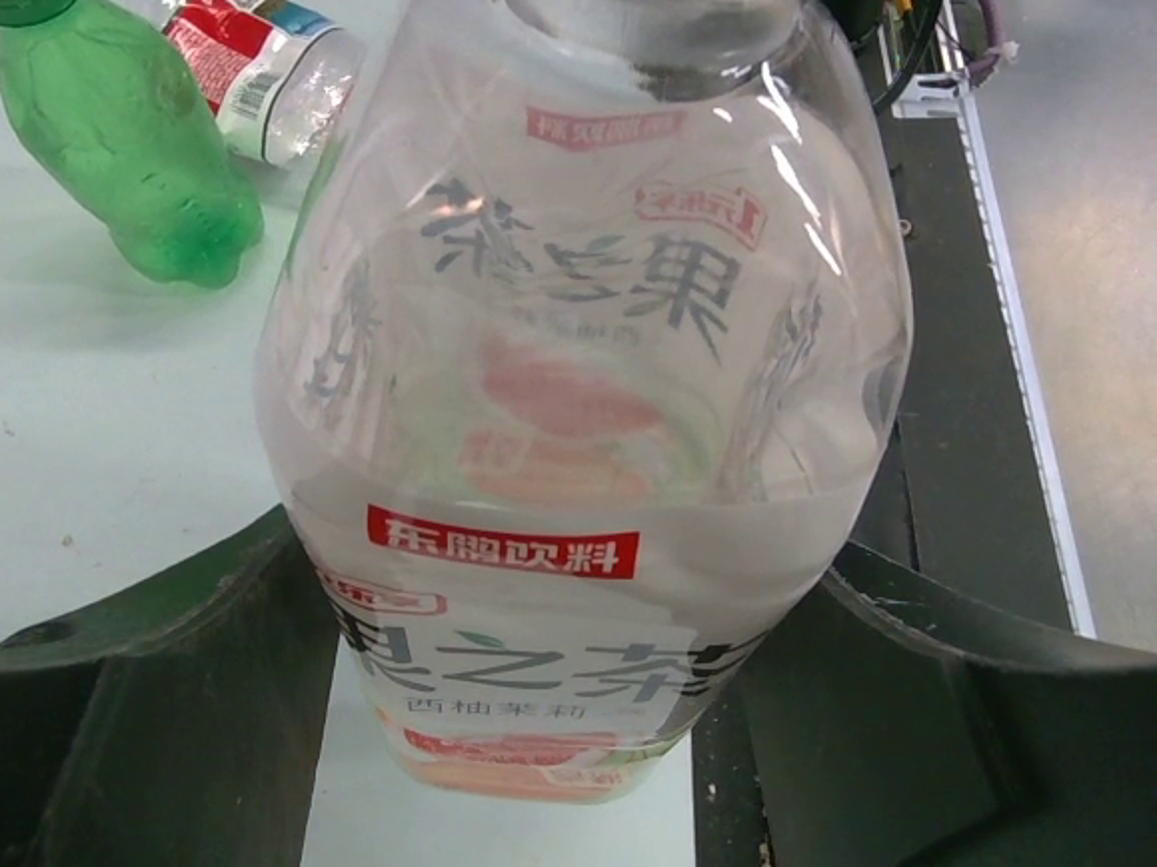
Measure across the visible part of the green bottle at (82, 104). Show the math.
True size ≈ 6.0 cm
Edges: (30, 153), (160, 34)
Size in pixels = √((160 - 30)² + (153 - 34)²) = 176 px
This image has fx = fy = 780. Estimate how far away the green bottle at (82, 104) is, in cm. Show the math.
Depth = focal length × true size / size in pixels = 780 × 6.0 / 176 = 26.6 cm
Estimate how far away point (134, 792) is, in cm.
6.8
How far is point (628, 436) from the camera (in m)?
0.082
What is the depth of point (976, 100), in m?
0.402
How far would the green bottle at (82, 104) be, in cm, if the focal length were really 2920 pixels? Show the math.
Depth = focal length × true size / size in pixels = 2920 × 6.0 / 176 = 99.5 cm
